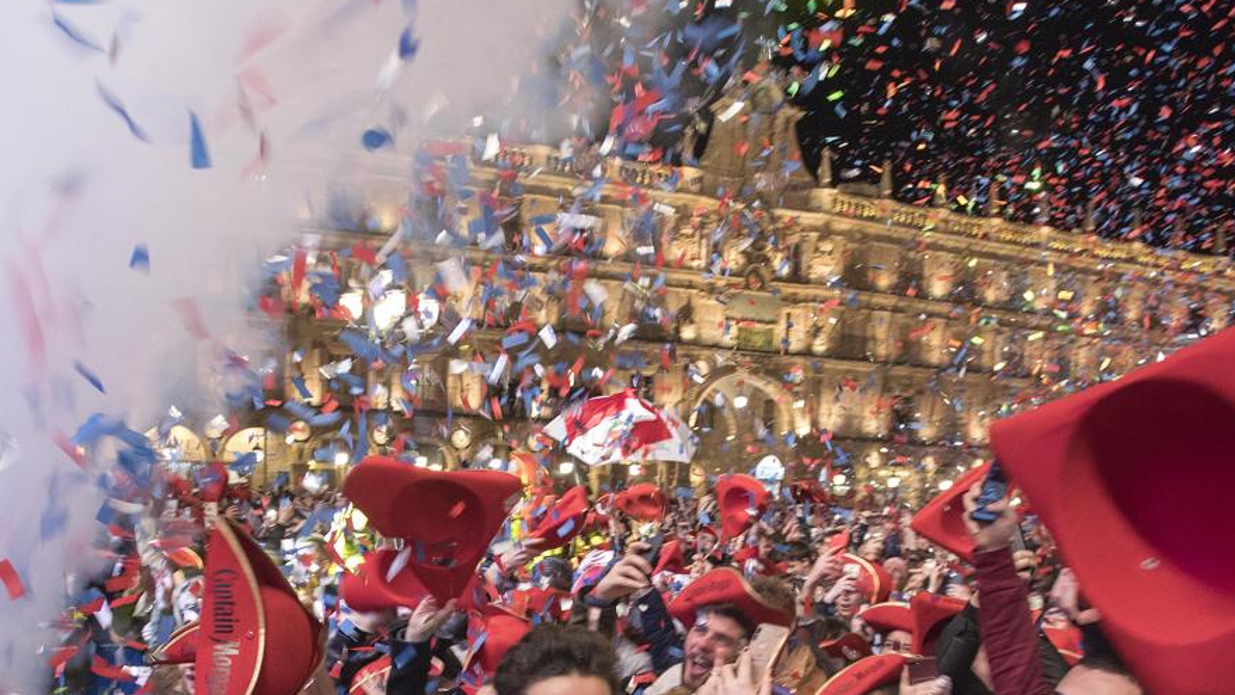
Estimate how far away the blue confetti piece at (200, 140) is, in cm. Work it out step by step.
Edges: (191, 112), (201, 169)
True size: about 15.7 cm
Size in the image = sqrt((201 - 191)^2 + (169 - 112)^2) = 58 px
Focal length: about 1060 px
Distance from the camera = focal length * true size / size in the image = 1060 * 15.7 / 58 = 286.9 cm
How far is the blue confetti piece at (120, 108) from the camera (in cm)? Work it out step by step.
Edges: (96, 82), (149, 142)
True size: about 20.7 cm
Size in the image = sqrt((149 - 96)^2 + (142 - 82)^2) = 80 px
Distance from the camera = focal length * true size / size in the image = 1060 * 20.7 / 80 = 274.3 cm
